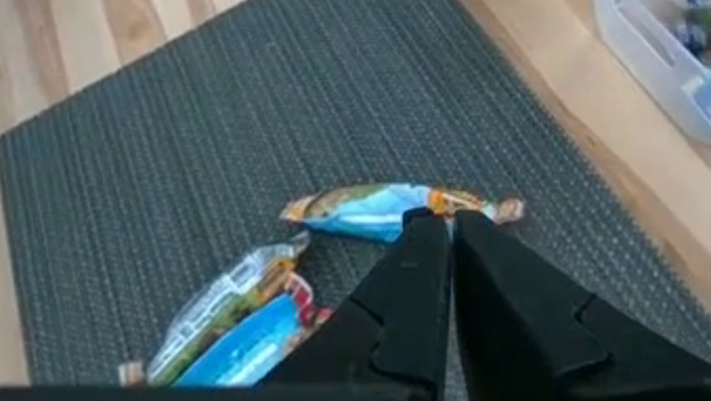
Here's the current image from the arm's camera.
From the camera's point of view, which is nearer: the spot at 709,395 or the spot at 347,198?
The spot at 709,395.
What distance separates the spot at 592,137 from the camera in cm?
39.9 cm.
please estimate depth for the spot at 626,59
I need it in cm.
40.1 cm.
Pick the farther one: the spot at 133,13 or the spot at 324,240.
The spot at 133,13.
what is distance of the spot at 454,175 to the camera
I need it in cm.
41.4 cm.
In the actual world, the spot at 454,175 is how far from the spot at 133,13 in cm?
31.5 cm.
